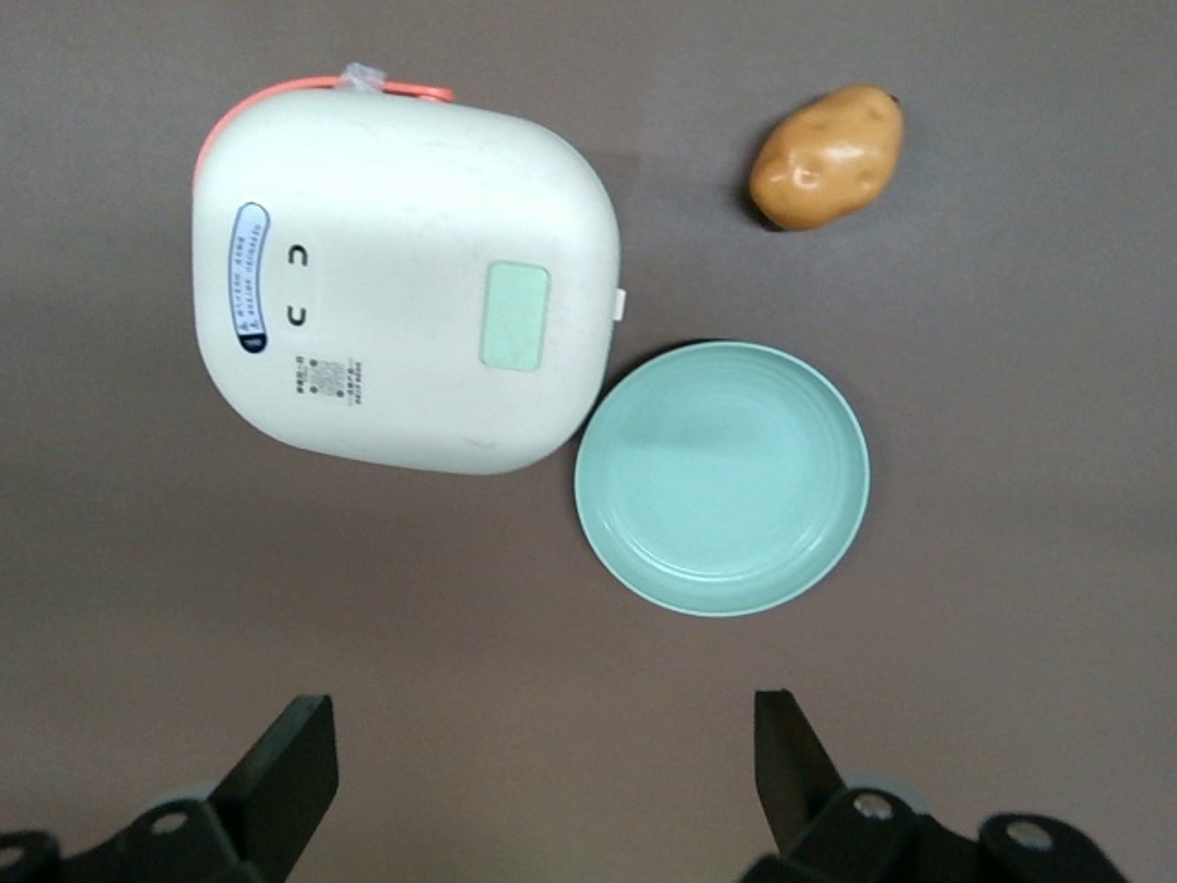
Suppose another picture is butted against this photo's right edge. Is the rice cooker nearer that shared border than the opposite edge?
No.

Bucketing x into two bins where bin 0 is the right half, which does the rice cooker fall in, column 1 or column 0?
Column 1.

